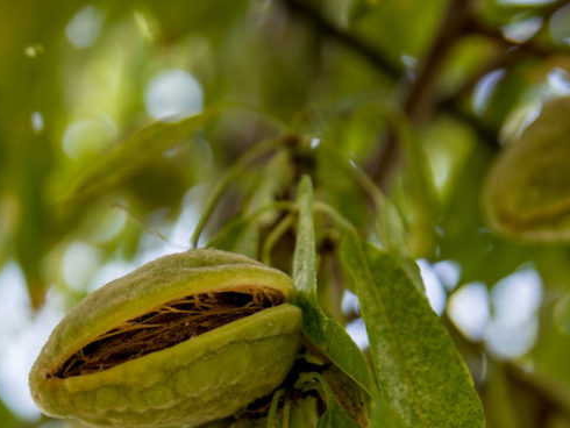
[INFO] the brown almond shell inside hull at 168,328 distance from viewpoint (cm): 21.2
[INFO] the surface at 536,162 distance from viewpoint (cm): 29.5
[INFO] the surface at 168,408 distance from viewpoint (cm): 20.6
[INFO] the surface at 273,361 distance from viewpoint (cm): 20.6
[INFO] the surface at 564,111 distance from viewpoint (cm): 30.2
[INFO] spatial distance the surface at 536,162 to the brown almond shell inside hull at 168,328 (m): 0.107
